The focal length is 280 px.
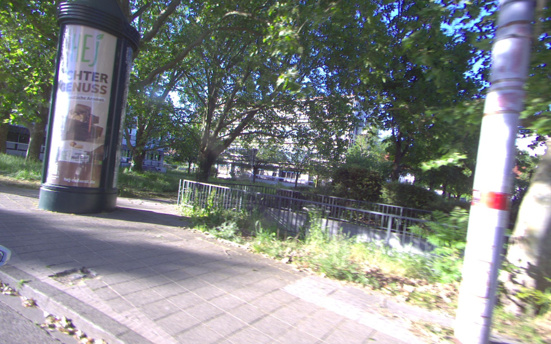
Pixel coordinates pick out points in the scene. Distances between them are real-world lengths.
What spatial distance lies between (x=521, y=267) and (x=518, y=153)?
1.71m

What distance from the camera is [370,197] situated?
38.3ft

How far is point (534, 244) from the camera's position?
3355mm

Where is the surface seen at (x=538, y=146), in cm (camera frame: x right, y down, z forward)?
(827, -101, 893)

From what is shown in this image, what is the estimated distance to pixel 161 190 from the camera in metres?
14.3

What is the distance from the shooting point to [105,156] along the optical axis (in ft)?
21.5

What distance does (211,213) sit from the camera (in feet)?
24.6

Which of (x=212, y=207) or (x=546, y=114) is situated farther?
(x=212, y=207)

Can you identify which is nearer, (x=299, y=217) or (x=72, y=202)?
(x=72, y=202)

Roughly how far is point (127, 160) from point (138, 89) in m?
43.0

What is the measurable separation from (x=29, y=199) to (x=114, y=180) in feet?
8.42

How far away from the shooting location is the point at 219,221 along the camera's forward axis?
287 inches

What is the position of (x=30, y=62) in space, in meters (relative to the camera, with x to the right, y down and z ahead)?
(-6.67, -3.07, 7.68)

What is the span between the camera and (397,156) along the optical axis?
14286mm

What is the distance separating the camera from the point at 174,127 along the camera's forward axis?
2525 cm

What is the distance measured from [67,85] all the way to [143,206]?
12.7 ft

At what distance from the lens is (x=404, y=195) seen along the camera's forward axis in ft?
34.1

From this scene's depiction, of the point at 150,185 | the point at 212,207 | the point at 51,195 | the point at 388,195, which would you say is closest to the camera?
the point at 51,195

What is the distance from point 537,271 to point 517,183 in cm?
158

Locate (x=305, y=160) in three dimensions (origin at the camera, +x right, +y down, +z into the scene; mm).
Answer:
(3232, -2040, 32181)

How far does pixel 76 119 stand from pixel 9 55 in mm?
5145

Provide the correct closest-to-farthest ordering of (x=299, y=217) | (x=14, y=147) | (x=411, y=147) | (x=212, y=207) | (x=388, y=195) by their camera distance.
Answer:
(x=212, y=207), (x=388, y=195), (x=299, y=217), (x=411, y=147), (x=14, y=147)
